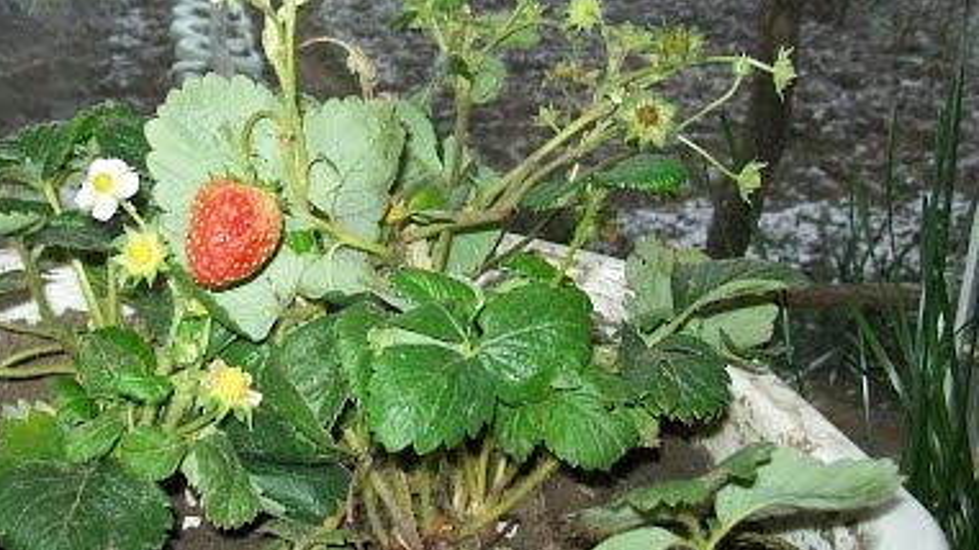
[request] Set the gripper width for the ripe red strawberry near <229, 232>: how wide is it? Reply in plain English.
[reply] Roughly 25 mm.
[request] The green serrated leaf near <65, 507> — depth? Reply in plain English.
[reply] That's 537 mm.
